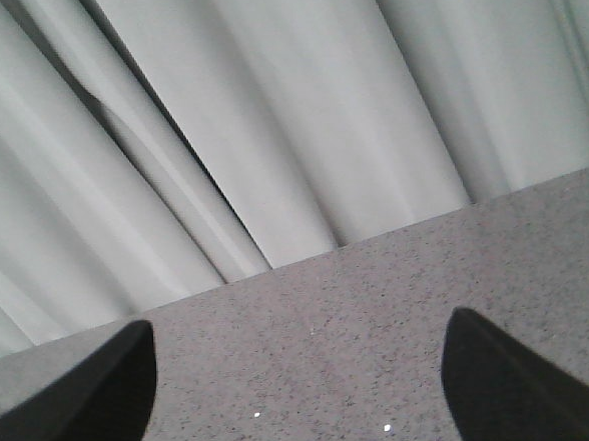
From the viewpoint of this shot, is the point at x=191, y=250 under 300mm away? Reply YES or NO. NO
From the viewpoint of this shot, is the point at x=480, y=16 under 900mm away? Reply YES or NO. YES
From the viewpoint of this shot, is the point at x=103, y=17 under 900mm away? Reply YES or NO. YES
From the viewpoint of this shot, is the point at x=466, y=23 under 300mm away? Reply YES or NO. NO
